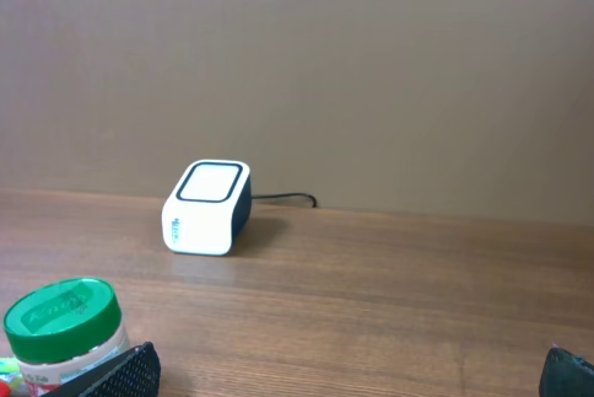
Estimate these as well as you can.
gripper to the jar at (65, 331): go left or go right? left
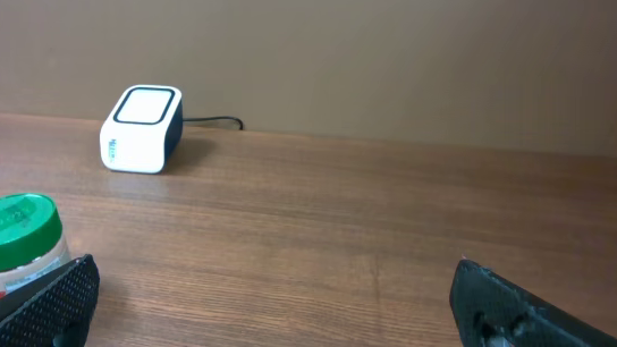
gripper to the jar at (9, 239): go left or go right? left
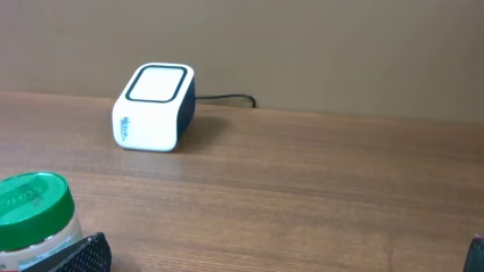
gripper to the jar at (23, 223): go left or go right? left
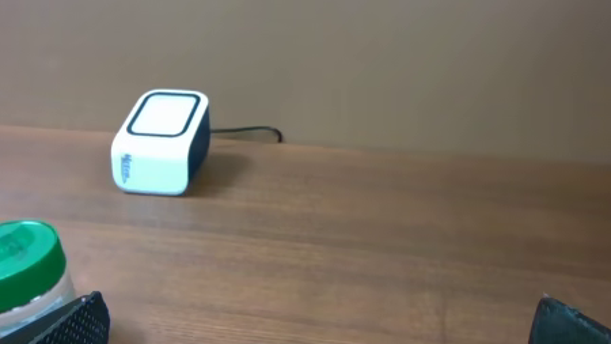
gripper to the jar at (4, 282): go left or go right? left
